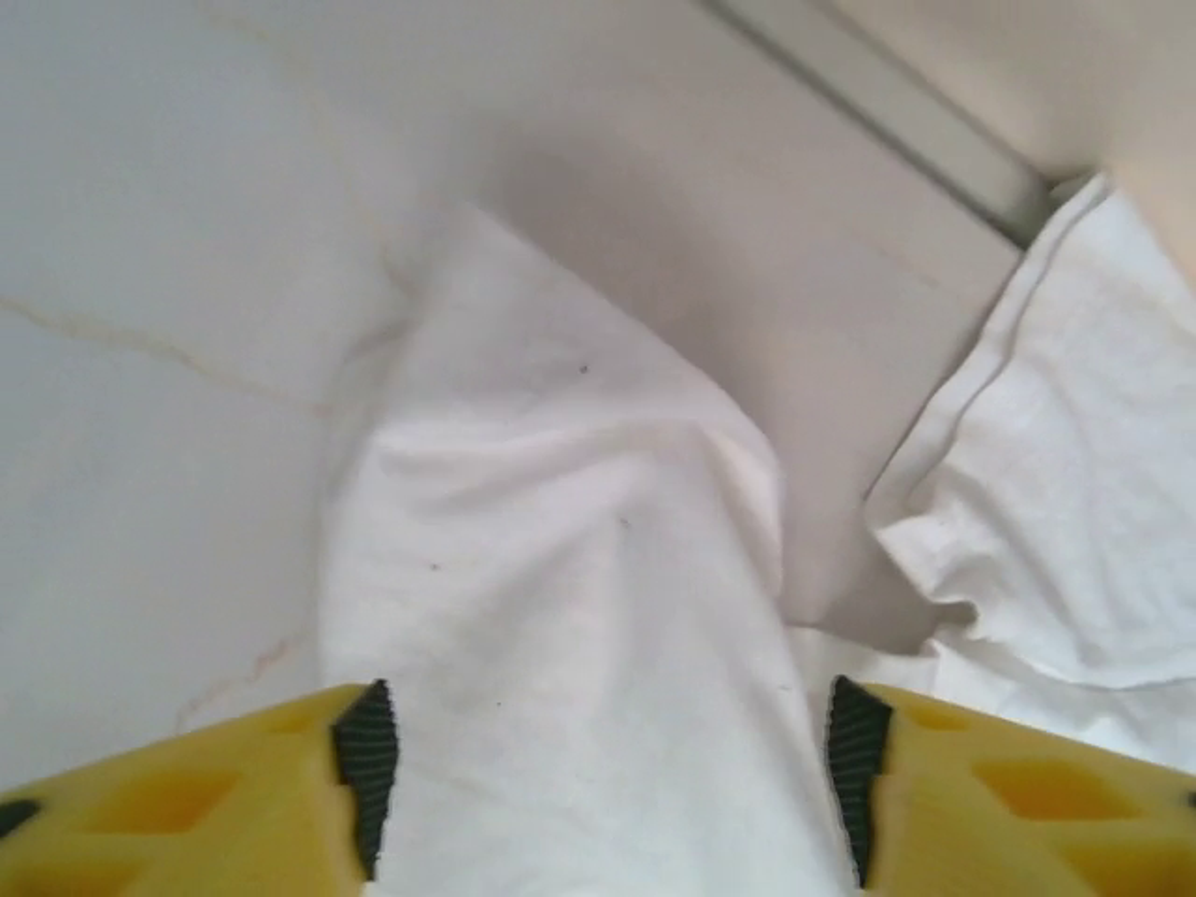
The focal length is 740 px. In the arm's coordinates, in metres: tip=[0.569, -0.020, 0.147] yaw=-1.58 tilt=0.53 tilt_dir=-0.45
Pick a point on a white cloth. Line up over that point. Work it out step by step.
White cloth: pixel (554, 555)
Spot straight below the gripper: (509, 581)
Error right in the image ≈ 0.013 m
Error up in the image ≈ 0.006 m
Image right, in the arm's axes = (cos(yaw), sin(yaw)) = (cos(-1.58), sin(-1.58)) = (-0.009, -1.000)
Image up, in the arm's axes = (-sin(yaw), cos(yaw)) = (1.000, -0.009)
Move = error right × image right + error up × image up = 0.013 × (-0.009, -1.000) + 0.006 × (1.000, -0.009) = (0.006, -0.013) m
Goal = tip + move = (0.569, -0.020) + (0.006, -0.013) = (0.575, -0.033) m
Length of the move = √(0.006² + (-0.013)²) = 0.014 m
Lined up before moving (within 0.02 m)? 0.014 < 0.02, so yes
